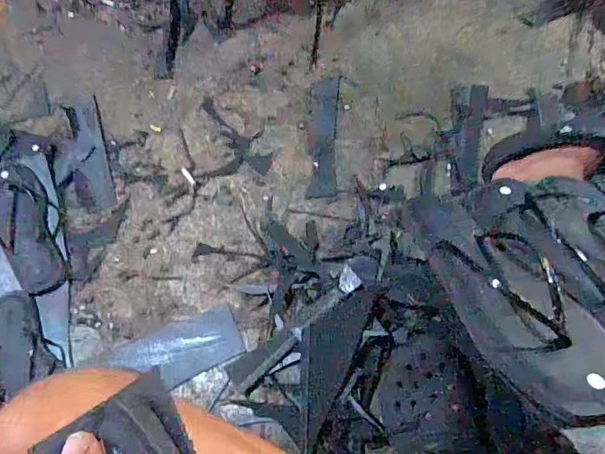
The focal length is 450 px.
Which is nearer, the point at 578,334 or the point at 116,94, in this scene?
the point at 578,334

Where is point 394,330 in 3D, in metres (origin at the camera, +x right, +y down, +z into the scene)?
(0.113, 0.127, 0.549)

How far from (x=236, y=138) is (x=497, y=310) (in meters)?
0.521

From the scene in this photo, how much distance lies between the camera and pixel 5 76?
95.6cm

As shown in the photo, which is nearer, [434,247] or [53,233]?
[434,247]

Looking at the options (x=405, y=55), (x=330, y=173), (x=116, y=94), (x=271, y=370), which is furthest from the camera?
(x=116, y=94)

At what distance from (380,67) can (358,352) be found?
509 mm

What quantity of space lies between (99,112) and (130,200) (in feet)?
0.745

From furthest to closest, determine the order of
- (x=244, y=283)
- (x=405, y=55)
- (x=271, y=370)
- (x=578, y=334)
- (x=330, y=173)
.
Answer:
(x=405, y=55) → (x=330, y=173) → (x=244, y=283) → (x=271, y=370) → (x=578, y=334)

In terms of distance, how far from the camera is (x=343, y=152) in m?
0.738

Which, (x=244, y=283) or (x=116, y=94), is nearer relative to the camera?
(x=244, y=283)

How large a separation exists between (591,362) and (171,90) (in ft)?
2.604

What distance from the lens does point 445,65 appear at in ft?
2.543

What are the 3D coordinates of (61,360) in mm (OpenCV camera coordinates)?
(-339, 188, 630)

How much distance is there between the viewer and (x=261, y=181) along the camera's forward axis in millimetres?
744

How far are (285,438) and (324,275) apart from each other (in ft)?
0.683

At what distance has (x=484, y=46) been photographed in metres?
0.777

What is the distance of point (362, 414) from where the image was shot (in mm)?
516

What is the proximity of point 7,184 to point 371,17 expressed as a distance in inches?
28.36

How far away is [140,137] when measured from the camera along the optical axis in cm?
83.6

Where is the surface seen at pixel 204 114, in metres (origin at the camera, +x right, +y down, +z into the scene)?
(-0.183, -0.209, 0.835)

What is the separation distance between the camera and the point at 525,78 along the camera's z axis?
739 millimetres

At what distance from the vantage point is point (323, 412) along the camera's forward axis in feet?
1.742
